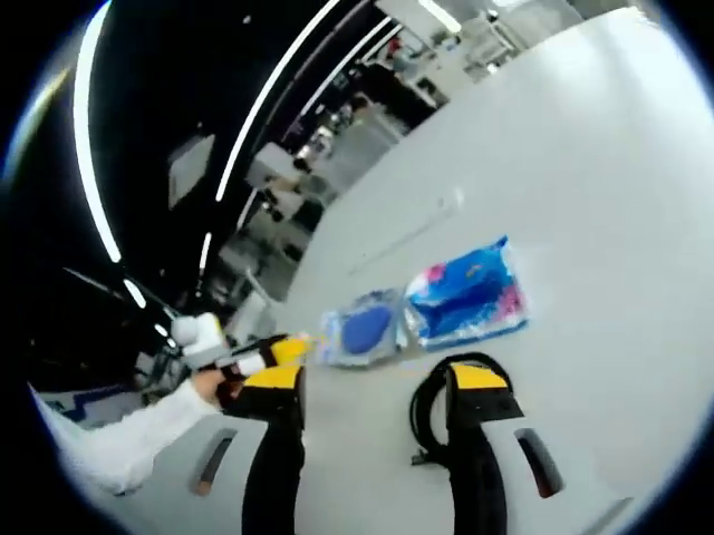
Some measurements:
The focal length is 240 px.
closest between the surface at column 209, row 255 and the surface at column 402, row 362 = surface at column 402, row 362
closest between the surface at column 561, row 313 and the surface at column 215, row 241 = surface at column 561, row 313
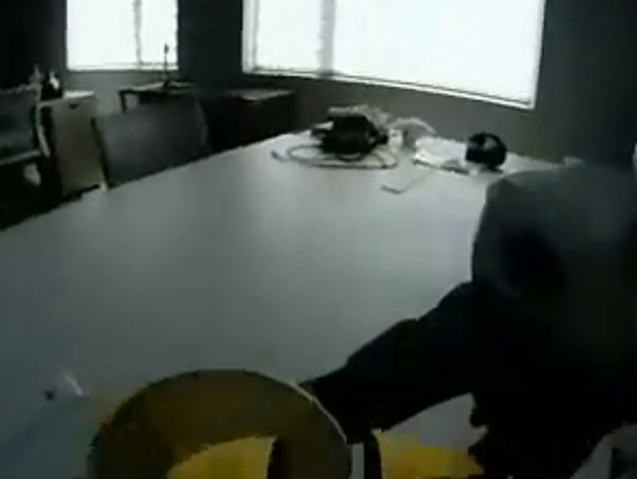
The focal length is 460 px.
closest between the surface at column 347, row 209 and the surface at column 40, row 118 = surface at column 347, row 209
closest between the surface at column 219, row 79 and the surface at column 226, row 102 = surface at column 226, row 102
